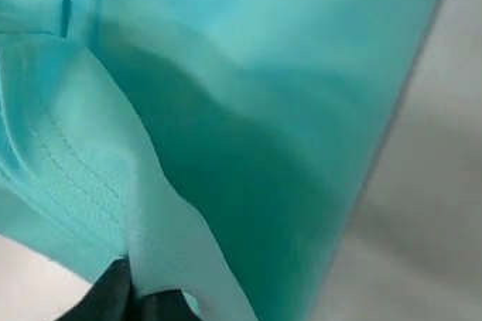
Query: What is the current distance between the fingertips and the teal t-shirt at (248, 7)? Reply in plain English.
Result: I'd put it at 9.6 centimetres.
